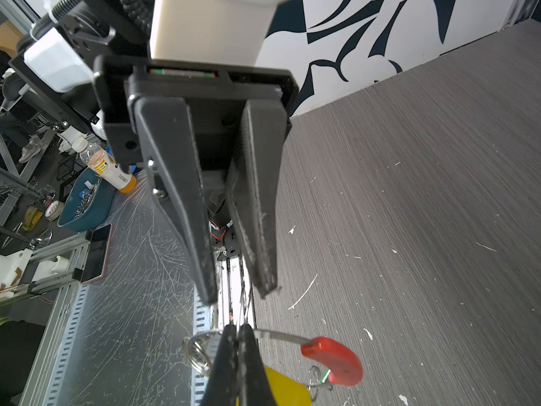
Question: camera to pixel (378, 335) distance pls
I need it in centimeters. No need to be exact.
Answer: Approx. 37 cm.

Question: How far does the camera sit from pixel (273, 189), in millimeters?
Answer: Approx. 105 mm.

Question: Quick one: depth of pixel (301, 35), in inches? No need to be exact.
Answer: Approx. 23 in.

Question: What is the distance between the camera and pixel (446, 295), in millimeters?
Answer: Approx. 373 mm.

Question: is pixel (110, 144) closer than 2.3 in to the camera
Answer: No.

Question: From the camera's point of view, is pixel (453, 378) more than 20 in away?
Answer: No.

